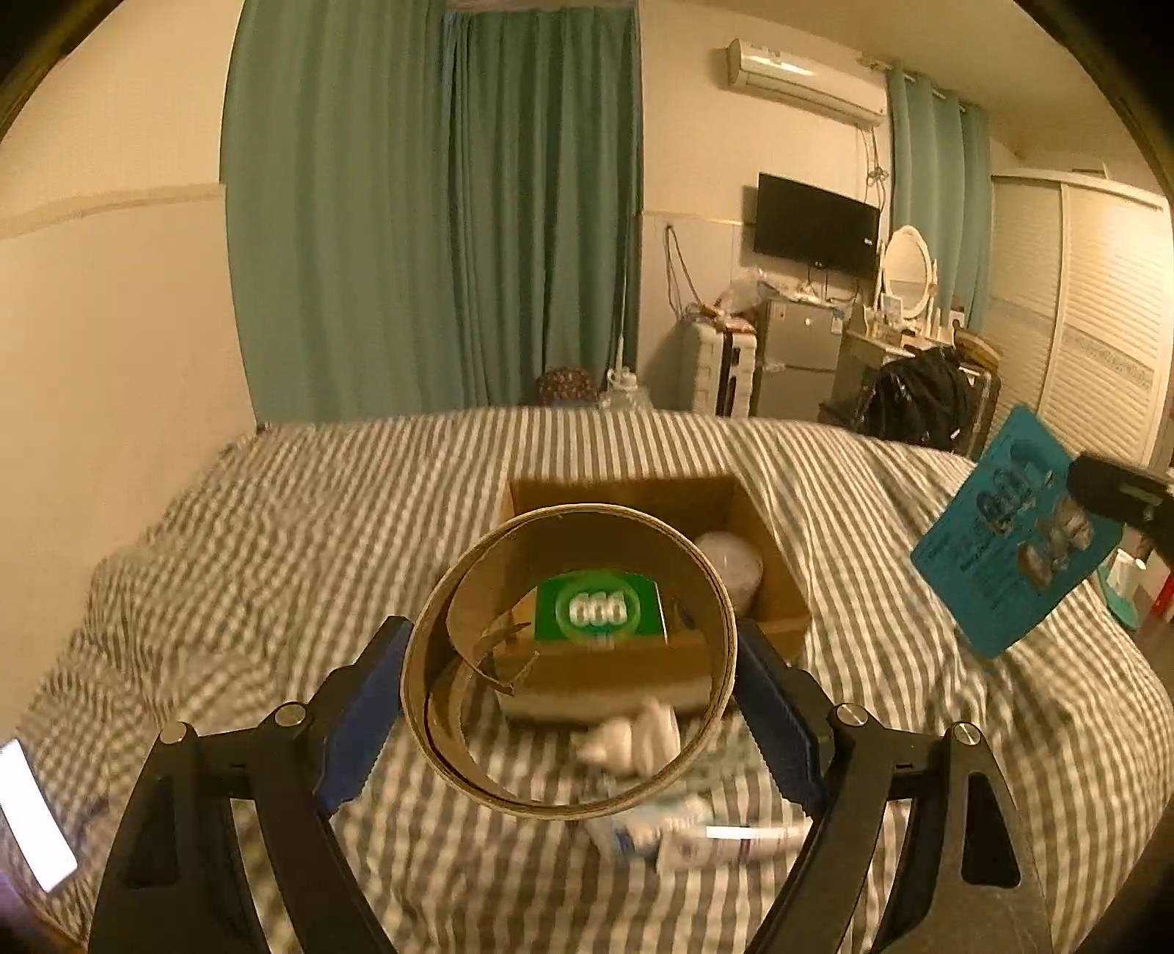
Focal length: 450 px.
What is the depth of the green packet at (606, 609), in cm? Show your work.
Real span ≈ 9.2 cm
Opposite edges: (535, 609), (662, 609)
Apparent span = 662 - 535 = 127 px
Depth = focal length * real span / apparent span = 450 * 9.2 / 127 = 32.6 cm
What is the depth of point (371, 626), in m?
0.382
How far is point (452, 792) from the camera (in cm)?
26.5
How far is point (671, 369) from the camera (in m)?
2.260
